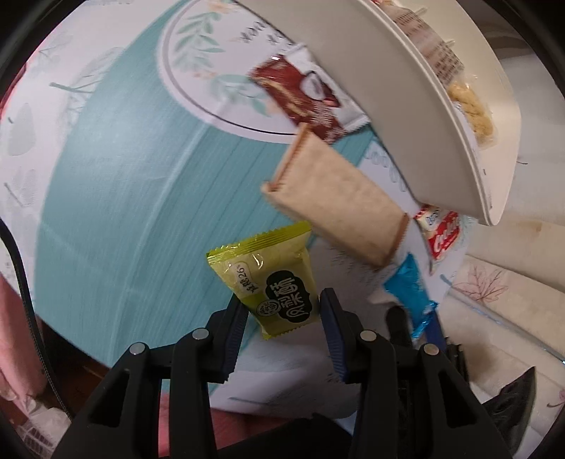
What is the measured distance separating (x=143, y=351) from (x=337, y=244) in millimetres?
143

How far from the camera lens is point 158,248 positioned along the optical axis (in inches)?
5.27

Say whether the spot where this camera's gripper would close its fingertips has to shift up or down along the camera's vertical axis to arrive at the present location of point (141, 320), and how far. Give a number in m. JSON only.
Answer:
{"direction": "down", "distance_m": 0.031}

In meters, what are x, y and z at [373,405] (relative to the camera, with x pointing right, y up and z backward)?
(0.024, -0.043, -0.041)

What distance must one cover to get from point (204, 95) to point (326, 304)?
0.152 meters

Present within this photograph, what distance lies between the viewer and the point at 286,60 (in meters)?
0.126

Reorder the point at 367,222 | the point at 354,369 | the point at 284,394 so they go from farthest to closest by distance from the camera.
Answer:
the point at 284,394
the point at 367,222
the point at 354,369

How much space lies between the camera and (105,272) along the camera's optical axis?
12.6 cm

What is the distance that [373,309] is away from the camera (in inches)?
7.41

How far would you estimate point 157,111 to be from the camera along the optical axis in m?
0.114

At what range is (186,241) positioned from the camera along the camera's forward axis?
13.7 cm

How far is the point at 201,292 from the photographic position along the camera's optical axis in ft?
0.484

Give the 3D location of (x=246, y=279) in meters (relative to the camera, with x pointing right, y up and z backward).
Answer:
(-0.015, -0.017, -0.091)

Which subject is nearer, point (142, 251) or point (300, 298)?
point (300, 298)

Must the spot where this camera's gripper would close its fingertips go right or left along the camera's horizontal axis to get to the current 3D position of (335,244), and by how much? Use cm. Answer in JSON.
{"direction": "right", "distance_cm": 4.2}

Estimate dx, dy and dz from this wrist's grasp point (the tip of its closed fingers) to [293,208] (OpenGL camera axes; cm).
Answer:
(0.8, 5.6, -1.4)

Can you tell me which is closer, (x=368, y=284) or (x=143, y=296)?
(x=143, y=296)

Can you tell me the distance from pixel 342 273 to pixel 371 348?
0.356 ft

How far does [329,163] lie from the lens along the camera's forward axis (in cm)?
14.4

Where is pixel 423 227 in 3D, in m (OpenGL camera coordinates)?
(0.142, 0.012, -0.182)

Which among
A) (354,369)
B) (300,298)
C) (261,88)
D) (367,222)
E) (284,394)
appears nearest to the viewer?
(354,369)

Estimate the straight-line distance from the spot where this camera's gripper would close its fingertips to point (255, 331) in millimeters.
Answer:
60

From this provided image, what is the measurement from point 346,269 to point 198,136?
0.149 meters

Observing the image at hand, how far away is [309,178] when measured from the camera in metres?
0.144

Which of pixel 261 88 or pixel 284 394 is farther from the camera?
pixel 284 394

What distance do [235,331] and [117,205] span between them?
0.396 ft

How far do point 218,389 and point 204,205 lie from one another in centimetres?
17.7
